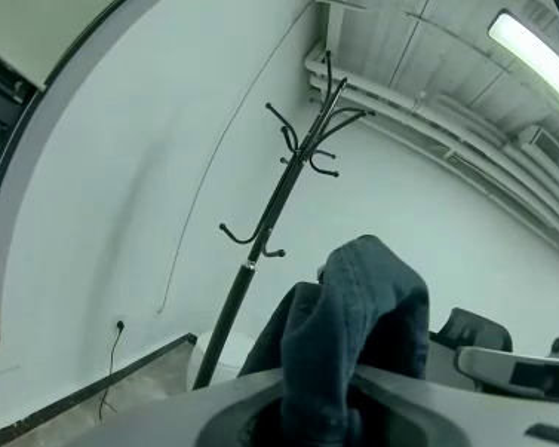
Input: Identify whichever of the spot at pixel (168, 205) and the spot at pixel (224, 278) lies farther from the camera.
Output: the spot at pixel (224, 278)
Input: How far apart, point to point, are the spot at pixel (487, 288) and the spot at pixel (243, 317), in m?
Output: 2.34 m
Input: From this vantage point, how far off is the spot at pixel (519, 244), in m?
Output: 1.51 m
